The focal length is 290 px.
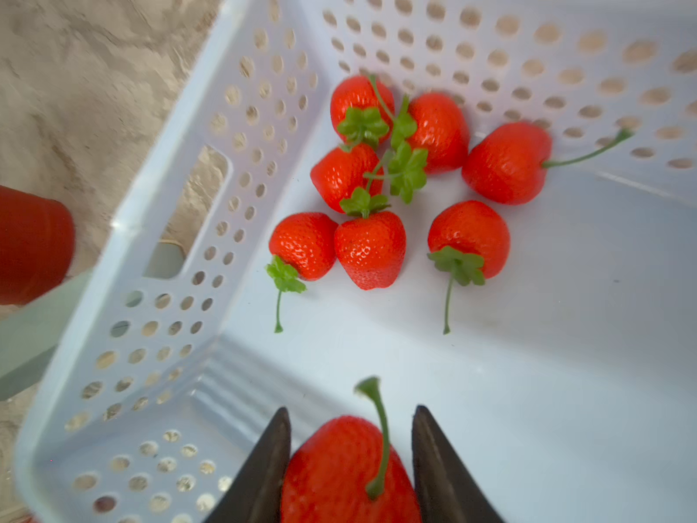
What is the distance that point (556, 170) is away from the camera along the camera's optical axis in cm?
15.8

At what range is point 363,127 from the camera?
0.158 m

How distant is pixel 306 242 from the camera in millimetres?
159

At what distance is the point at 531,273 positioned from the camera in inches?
6.15

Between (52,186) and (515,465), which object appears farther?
(52,186)

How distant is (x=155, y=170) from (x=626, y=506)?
0.255 meters

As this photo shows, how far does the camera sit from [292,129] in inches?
7.30

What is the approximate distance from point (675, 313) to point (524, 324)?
0.066 metres

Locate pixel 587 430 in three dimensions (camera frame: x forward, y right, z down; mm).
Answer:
(141, 117, 77)

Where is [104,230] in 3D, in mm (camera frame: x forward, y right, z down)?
(254, -207, -25)

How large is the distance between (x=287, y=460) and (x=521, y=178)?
0.473 feet

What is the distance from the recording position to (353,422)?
3.39 inches

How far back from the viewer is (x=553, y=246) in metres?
0.155

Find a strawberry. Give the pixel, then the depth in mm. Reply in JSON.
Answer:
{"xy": [341, 471], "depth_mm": 73}

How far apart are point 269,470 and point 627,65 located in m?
0.176

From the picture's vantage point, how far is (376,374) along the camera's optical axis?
0.173m

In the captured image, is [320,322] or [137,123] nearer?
[320,322]
